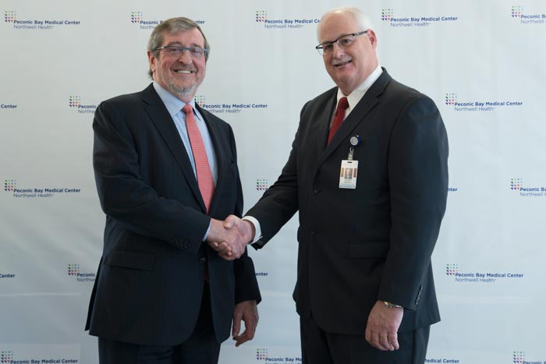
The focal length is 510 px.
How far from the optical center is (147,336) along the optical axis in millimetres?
1880

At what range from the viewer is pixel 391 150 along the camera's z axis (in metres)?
1.71

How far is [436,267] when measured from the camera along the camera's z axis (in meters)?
3.00

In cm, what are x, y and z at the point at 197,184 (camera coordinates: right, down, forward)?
(-30, 1, 203)

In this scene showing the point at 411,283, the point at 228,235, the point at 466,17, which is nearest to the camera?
the point at 411,283

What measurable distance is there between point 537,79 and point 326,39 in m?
1.64

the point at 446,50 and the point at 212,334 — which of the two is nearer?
the point at 212,334

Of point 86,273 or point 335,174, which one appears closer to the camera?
point 335,174

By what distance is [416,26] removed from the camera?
2957mm

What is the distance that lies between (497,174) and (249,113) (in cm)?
150

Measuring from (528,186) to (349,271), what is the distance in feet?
5.66

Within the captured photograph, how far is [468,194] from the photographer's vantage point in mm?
2975

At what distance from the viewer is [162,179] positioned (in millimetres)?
1965

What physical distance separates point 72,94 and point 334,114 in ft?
5.81

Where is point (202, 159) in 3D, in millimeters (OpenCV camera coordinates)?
(-295, -94, 2111)

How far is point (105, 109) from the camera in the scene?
1992 mm

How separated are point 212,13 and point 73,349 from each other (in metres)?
2.18

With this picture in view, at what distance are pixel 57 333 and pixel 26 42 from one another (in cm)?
175

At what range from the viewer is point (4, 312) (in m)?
3.03

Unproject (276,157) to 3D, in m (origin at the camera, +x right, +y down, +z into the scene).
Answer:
(0.02, -0.15, 3.03)

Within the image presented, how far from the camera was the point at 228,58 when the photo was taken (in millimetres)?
3000

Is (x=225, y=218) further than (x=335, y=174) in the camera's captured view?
Yes

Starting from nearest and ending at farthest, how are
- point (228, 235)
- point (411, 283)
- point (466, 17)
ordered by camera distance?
point (411, 283), point (228, 235), point (466, 17)
